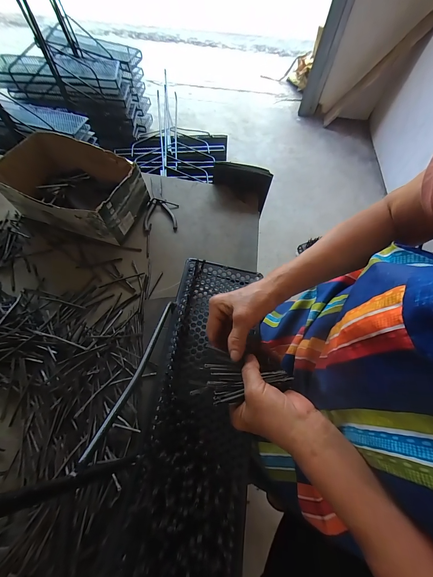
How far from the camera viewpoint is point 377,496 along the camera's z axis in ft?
0.719

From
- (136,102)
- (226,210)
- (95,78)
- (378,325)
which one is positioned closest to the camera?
(378,325)

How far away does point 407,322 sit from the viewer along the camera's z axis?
0.565 ft

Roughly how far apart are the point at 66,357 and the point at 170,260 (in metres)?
0.275

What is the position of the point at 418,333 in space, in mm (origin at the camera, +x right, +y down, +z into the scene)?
(138, 30, 164)

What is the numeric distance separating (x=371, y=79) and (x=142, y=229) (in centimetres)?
178.1

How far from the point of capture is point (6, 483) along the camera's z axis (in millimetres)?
346

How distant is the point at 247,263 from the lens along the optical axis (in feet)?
1.844

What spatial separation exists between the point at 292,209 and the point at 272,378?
52.04 inches

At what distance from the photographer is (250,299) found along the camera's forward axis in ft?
1.006

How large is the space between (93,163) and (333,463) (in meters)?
0.730

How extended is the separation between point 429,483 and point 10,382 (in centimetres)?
56.6

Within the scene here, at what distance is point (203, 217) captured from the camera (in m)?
0.614

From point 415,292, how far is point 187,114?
2.360 m

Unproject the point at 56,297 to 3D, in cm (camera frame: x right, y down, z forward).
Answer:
(-32.8, 1.8, 49.5)

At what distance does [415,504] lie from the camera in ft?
0.645

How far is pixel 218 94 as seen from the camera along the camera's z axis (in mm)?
2176

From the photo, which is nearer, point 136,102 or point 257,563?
point 257,563

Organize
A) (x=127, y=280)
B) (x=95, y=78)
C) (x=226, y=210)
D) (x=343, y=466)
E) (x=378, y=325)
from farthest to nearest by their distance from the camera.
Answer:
(x=95, y=78) → (x=226, y=210) → (x=127, y=280) → (x=343, y=466) → (x=378, y=325)

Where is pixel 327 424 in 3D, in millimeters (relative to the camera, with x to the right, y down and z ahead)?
(118, 145, 256)

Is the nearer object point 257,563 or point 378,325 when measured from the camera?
point 378,325

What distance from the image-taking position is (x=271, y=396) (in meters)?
0.265

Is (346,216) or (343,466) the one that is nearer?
(343,466)
